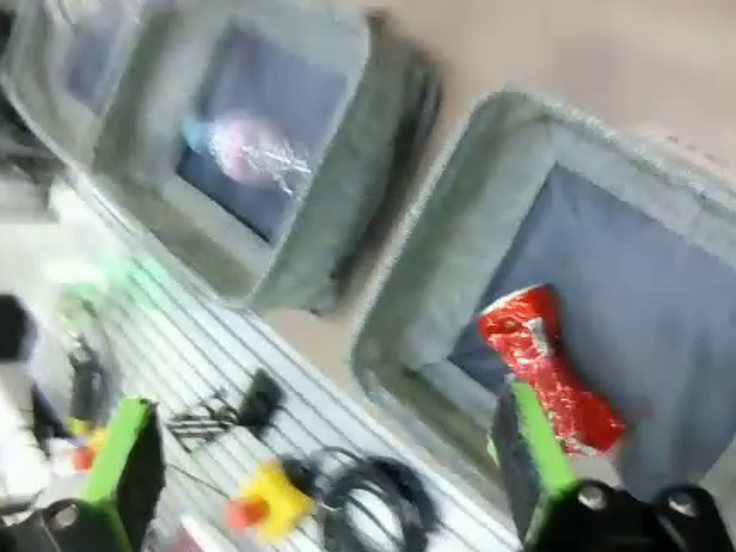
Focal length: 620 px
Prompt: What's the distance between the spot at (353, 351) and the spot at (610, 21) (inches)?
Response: Just about 11 inches.

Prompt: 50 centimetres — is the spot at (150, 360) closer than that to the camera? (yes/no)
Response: No.

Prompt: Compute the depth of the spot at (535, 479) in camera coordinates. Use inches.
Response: It's 5 inches away.

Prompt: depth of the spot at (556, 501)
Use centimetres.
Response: Approximately 11 centimetres.

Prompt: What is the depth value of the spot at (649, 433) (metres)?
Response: The depth is 0.37 metres.

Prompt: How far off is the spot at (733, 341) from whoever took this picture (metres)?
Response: Roughly 0.34 metres from the viewpoint.

